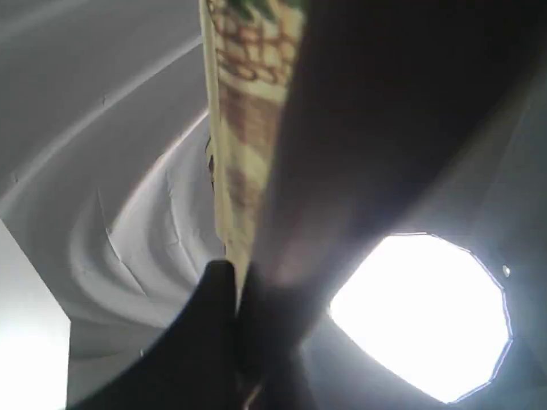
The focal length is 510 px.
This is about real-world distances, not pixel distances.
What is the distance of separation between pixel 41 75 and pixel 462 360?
253.7cm

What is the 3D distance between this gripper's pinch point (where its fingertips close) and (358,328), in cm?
296.3

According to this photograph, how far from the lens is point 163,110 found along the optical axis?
1.52m

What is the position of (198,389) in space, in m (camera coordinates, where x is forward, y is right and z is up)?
(0.067, -0.010, -0.024)

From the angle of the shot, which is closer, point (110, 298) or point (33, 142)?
point (33, 142)

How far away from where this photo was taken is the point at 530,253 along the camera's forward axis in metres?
3.70

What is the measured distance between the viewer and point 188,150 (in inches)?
66.70

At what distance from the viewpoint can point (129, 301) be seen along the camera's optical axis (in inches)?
90.43

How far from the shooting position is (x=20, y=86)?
131.0cm

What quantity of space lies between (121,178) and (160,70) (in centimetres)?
43.5

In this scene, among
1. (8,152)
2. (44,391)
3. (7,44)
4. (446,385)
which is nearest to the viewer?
(44,391)

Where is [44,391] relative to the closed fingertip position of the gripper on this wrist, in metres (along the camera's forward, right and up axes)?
(0.561, -0.298, -0.225)

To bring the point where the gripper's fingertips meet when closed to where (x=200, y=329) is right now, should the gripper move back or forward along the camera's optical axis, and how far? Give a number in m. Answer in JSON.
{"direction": "back", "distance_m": 0.037}

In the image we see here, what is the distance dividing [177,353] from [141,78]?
143.5cm

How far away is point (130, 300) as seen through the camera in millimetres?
2293

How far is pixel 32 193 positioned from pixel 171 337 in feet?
5.58

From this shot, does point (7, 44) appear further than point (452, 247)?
No

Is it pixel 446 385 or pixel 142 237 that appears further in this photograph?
pixel 446 385

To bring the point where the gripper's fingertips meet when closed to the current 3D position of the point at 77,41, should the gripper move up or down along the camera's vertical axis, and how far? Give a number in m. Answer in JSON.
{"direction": "up", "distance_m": 0.440}

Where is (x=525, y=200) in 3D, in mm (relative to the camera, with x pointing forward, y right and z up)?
(3615, 1698, 34)

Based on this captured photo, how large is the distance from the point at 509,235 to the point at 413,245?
0.99 m

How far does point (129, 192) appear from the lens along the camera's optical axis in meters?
1.75

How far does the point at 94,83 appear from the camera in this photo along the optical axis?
137.6cm

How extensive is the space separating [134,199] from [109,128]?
35.0 centimetres

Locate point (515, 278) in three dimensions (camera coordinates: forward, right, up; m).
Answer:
(3.903, 1.749, -0.528)

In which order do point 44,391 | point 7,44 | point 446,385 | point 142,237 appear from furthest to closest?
point 446,385 > point 142,237 > point 7,44 > point 44,391

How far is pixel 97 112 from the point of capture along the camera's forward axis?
4.757 ft
